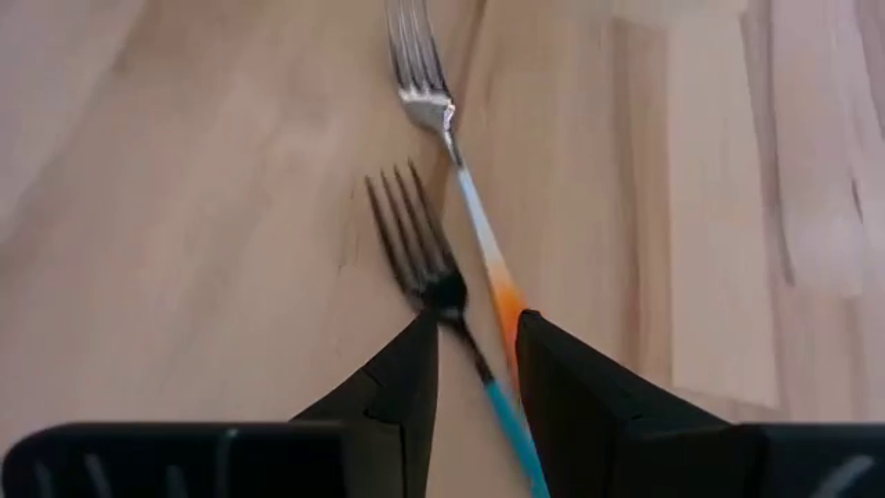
the orange-handled fork located at (421, 83) above/below tool axis (wrist cam): 6 cm up
the orange-handled fork located at (421, 83) offset from gripper (L/R): 2 cm left
lateral correction for the teal-handled fork located at (421, 270): Left
remaining gripper advance to the orange-handled fork located at (421, 83): 11 cm
